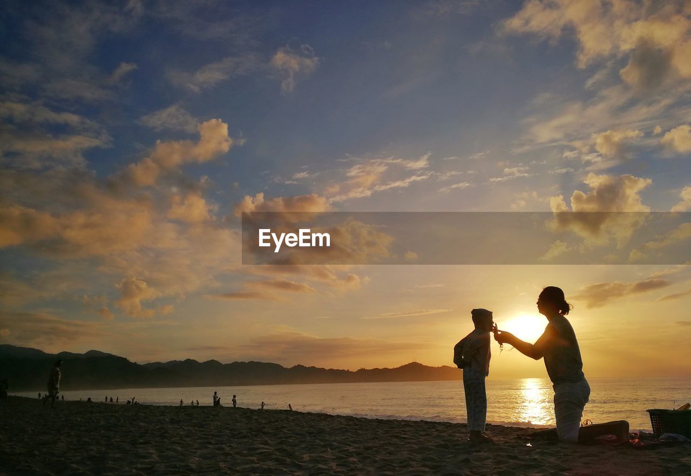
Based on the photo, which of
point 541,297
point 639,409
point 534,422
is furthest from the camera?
point 639,409

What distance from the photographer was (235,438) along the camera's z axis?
10.0m

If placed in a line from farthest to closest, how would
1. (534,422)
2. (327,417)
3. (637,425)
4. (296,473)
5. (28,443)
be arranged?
(534,422)
(637,425)
(327,417)
(28,443)
(296,473)

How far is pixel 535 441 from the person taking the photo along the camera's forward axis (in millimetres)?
8305

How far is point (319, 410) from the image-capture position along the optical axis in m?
69.9

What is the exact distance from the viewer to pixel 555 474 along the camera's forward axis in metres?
5.93

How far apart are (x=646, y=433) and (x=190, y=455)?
9.01m

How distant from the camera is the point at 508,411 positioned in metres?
72.2

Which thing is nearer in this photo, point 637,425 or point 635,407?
point 637,425

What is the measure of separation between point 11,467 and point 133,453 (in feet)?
5.95

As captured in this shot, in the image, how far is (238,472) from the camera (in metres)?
6.55

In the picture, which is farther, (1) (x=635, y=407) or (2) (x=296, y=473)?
(1) (x=635, y=407)

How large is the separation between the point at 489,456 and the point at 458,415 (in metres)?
52.8

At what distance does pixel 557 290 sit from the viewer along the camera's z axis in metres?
7.54

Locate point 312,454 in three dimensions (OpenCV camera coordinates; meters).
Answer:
(-0.59, 3.83, 7.91)

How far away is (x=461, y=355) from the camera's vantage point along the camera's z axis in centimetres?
872

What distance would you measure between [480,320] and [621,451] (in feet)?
9.63

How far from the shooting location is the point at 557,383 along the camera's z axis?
7.49 meters

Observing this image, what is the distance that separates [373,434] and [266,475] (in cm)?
464

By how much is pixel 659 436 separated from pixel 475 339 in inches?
143

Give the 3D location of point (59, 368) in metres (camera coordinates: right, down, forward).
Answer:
(-13.64, 6.23, 21.34)

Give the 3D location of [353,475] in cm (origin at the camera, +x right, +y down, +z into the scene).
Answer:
(11, 331, 624)

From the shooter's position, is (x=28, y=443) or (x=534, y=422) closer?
(x=28, y=443)
